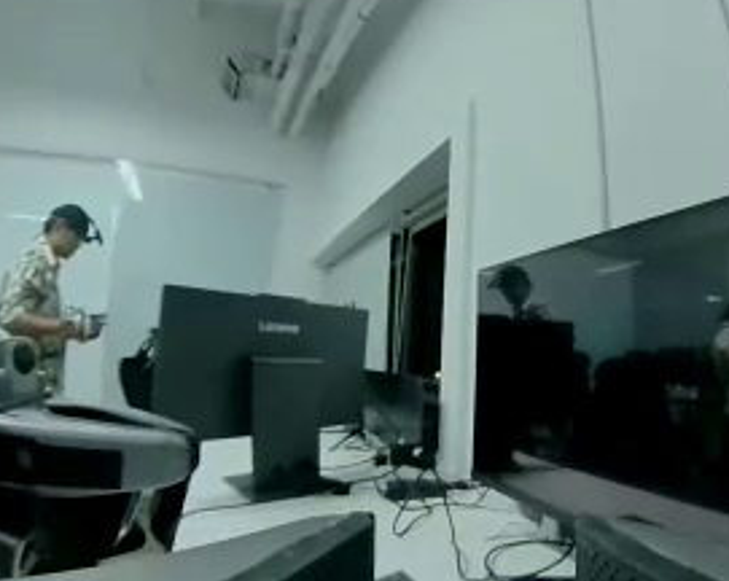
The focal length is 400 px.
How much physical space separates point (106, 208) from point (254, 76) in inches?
59.83

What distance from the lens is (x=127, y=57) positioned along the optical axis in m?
3.07

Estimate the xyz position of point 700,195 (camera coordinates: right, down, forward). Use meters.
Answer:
(0.513, -0.162, 0.489)

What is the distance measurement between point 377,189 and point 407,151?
1.114 ft

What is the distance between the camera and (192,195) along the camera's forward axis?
10.677ft

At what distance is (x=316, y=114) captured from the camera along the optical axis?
11.767 feet

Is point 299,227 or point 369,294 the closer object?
point 369,294

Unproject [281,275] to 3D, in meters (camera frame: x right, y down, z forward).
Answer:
(-0.689, -0.124, 3.414)

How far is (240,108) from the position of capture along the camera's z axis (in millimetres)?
3382

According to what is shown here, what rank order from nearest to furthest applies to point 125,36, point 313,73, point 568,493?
point 568,493 < point 313,73 < point 125,36

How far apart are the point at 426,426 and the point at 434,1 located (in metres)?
1.84

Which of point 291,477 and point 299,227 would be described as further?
point 299,227

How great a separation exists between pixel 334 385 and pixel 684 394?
2.906ft

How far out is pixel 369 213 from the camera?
2.17 m

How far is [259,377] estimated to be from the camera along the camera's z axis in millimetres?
869

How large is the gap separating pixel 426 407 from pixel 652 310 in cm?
82.8

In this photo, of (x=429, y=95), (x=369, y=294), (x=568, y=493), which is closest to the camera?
(x=568, y=493)

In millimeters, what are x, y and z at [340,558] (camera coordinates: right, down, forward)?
(-7, 58, 79)

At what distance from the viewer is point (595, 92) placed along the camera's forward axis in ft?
2.39

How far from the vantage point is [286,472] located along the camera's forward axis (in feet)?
2.91

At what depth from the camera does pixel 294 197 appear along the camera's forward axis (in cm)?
348.5

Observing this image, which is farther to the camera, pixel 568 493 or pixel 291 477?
pixel 291 477

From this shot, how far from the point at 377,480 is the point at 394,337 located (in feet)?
3.76
